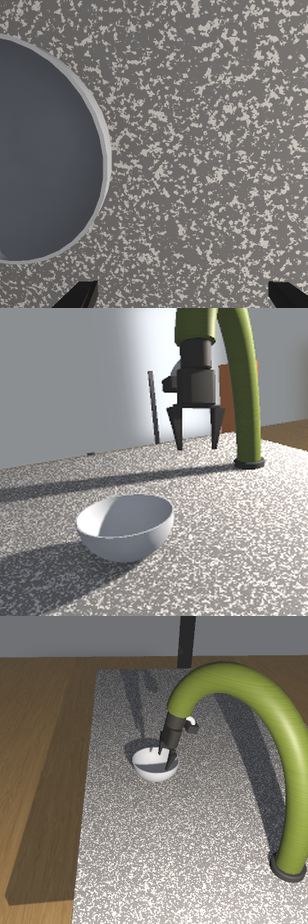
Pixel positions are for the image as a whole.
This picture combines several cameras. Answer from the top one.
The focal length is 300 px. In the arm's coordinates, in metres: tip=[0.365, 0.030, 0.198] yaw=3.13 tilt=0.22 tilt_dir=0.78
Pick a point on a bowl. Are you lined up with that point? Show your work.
Bowl: at (0, 146)
Going straight down, the gripper lands at: (194, 168)
Error right in the picture ~ -0.182 m
Error up in the picture ~ 0.015 m
Picture right, in the arm's axes = (cos(yaw), sin(yaw)) = (cos(3.13), sin(3.13)) = (-1.000, 0.012)
Picture up, in the arm's axes = (-sin(yaw), cos(yaw)) = (-0.012, -1.000)
Move = error right * picture right + error up * picture up = -0.182 * (-1.000, 0.012) + 0.015 * (-0.012, -1.000) = (0.182, -0.017) m
Target = tip + move = (0.365, 0.030) + (0.182, -0.017) = (0.547, 0.013) m
Distance to move = sqrt(0.182**2 + (-0.017)**2) = 0.183 m
Lined up (within 0.02 m)? 0.183 >= 0.02, so no
